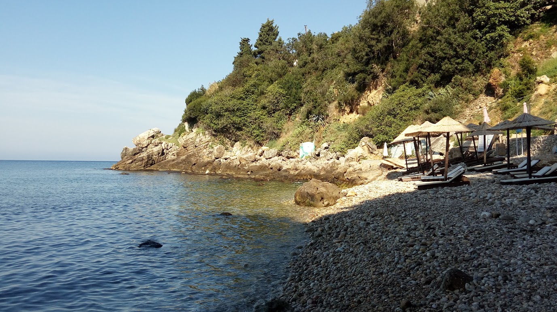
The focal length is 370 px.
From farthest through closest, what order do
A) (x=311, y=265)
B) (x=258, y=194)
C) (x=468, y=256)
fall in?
(x=258, y=194), (x=311, y=265), (x=468, y=256)

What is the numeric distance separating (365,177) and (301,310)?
733 inches

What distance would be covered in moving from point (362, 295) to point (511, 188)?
7.23 m

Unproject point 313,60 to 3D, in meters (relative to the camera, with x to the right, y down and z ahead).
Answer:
(4.68, -12.57, 48.36)

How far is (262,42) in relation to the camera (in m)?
61.8

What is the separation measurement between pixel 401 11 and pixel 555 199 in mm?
30975

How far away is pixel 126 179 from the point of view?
137 ft

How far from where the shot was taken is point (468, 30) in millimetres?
30357

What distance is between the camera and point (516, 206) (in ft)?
28.1

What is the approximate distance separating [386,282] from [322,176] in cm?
2291

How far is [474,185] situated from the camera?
1252cm

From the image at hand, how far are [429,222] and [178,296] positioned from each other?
5.96 metres

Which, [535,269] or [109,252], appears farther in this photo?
[109,252]

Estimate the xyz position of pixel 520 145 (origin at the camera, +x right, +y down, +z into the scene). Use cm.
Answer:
(1357, -62, 2031)

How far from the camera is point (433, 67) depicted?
1275 inches

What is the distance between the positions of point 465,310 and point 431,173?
13.0 m

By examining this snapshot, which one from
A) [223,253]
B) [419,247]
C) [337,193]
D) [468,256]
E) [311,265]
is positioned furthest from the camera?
[337,193]

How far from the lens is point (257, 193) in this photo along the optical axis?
77.2 feet

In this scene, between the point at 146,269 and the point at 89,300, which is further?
the point at 146,269

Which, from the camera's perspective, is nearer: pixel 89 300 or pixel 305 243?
pixel 89 300

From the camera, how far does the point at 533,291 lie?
451cm

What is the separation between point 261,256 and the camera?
10248mm

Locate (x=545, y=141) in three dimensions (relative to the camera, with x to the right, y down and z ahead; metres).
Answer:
(13.72, -0.77, 18.58)
